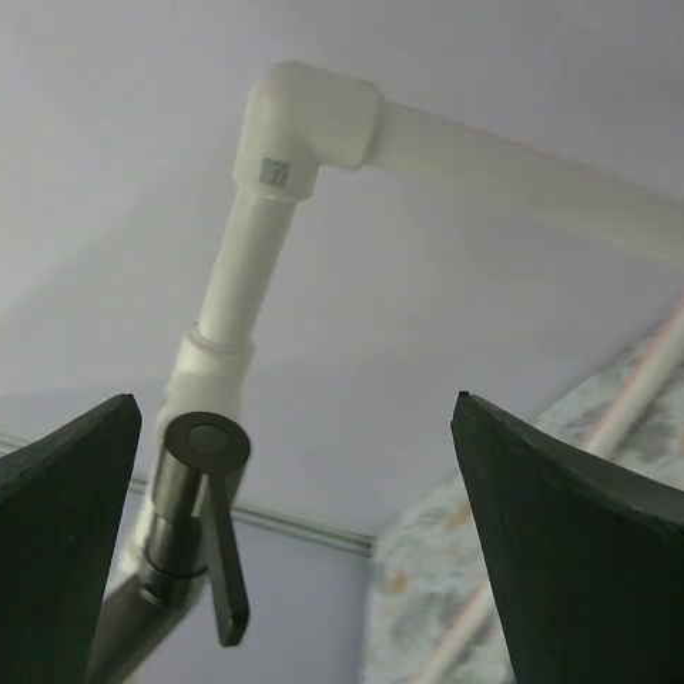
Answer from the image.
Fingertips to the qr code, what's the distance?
4.0 inches
